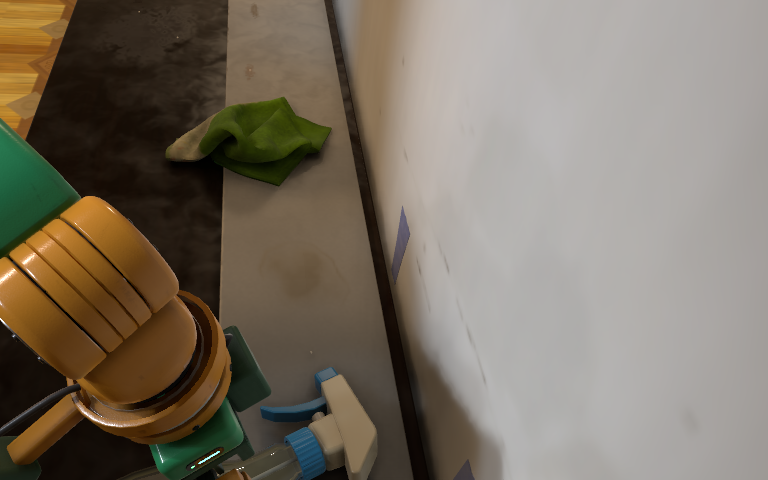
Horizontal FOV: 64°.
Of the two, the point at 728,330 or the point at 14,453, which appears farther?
the point at 14,453

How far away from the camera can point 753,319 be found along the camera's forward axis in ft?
0.555

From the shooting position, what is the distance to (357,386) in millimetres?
537

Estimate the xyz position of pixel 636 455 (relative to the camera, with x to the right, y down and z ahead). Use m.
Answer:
(0.091, 0.078, 0.224)

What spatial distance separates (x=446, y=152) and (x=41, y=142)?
1.689 ft

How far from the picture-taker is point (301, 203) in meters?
0.683

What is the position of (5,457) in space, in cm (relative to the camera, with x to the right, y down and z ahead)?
(-16.5, 9.5, 27.0)

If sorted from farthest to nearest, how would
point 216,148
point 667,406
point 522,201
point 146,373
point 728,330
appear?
point 216,148, point 522,201, point 146,373, point 667,406, point 728,330

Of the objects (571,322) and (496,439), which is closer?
(571,322)

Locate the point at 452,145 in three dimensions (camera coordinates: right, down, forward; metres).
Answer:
(0.047, -0.065, 0.425)

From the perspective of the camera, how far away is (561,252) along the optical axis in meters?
0.276

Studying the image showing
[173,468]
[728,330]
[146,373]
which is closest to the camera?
[728,330]

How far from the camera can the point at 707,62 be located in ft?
0.604

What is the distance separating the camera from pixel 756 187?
167 mm

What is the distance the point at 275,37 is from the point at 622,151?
77.8 cm

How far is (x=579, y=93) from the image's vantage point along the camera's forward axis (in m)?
0.257

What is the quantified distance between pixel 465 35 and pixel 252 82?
49.8 centimetres

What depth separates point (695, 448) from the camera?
0.634 feet

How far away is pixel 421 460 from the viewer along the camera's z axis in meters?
0.508

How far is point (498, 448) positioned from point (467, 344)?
0.236 feet

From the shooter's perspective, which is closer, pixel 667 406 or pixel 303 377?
pixel 667 406

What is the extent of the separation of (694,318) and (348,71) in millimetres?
756

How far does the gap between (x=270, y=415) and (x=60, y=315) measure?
12.09 inches
